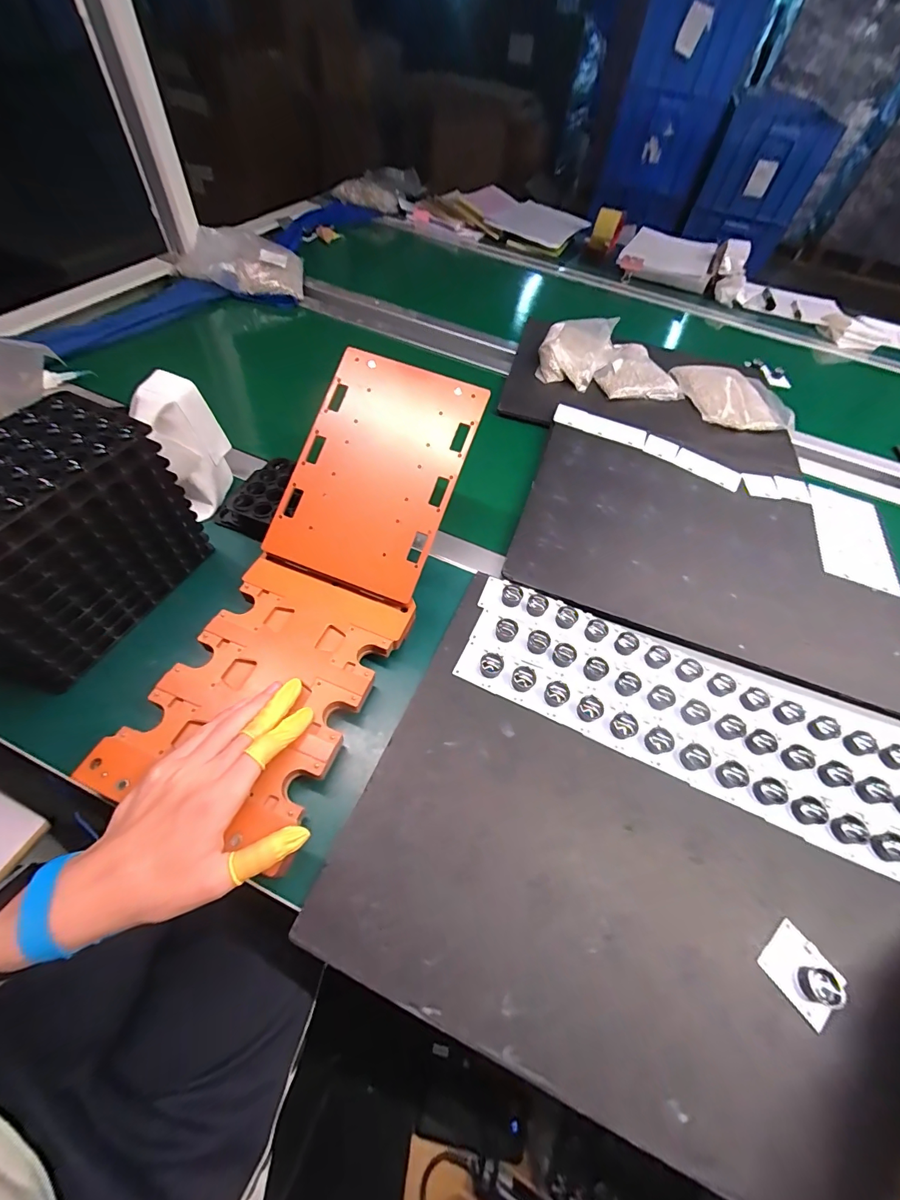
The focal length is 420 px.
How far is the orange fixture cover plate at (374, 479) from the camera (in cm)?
42.7
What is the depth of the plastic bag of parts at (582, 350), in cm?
75.8
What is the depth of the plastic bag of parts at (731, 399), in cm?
74.3
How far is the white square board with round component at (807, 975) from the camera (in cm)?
30.7
